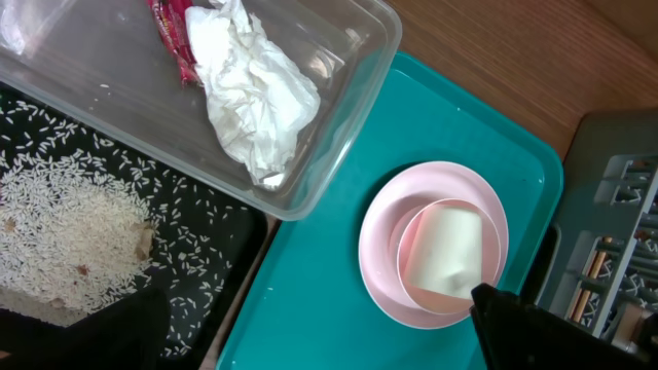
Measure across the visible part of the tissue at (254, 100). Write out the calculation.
Real size ~ 14.1 cm
Endpoints: (186, 20), (295, 147)
Size in the image = sqrt((295 - 186)**2 + (147 - 20)**2) = 167 px
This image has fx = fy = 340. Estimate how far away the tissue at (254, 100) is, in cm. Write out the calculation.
Depth = focal length * real size / size in the image = 340 * 14.1 / 167 = 28.7 cm
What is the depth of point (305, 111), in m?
0.322
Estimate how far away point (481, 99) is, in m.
0.403
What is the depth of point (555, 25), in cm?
42.8
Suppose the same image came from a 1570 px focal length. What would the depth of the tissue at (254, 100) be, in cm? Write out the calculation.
Depth = focal length * real size / size in the image = 1570 * 14.1 / 167 = 132.6 cm
